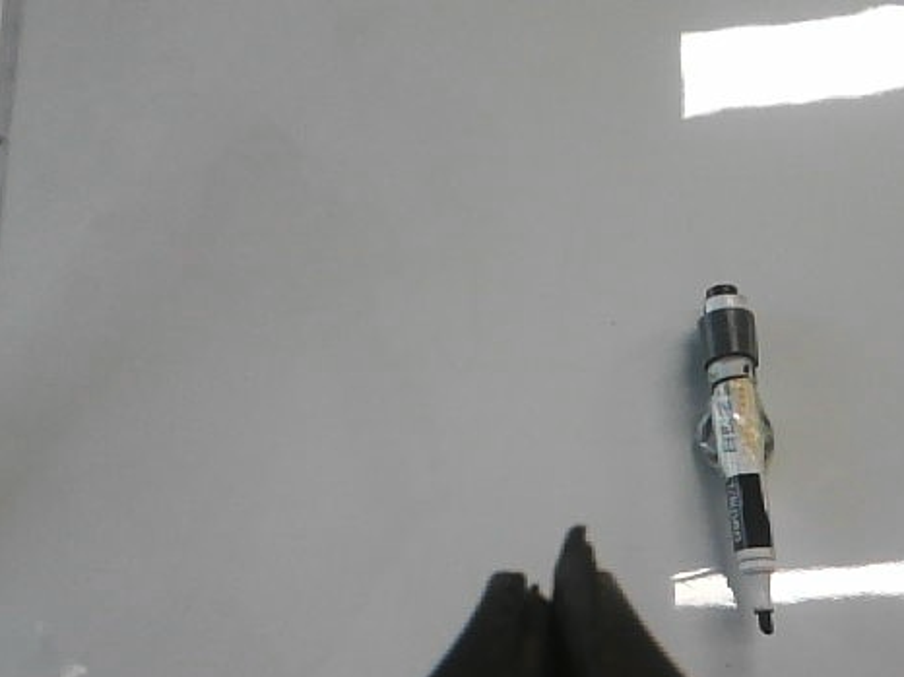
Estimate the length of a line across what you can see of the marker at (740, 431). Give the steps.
True size ~ 14.0 cm
Endpoints: (721, 284), (768, 634)
Apparent size = sqrt((768 - 721)**2 + (634 - 284)**2) = 353 px
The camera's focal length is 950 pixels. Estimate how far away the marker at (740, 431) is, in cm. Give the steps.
Distance = focal length * true size / apparent size = 950 * 14.0 / 353 = 37.7 cm
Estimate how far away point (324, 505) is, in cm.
39.7
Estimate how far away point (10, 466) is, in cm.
41.0
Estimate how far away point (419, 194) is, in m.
0.429
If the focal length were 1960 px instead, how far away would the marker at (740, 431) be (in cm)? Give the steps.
Distance = focal length * true size / apparent size = 1960 * 14.0 / 353 = 77.7 cm
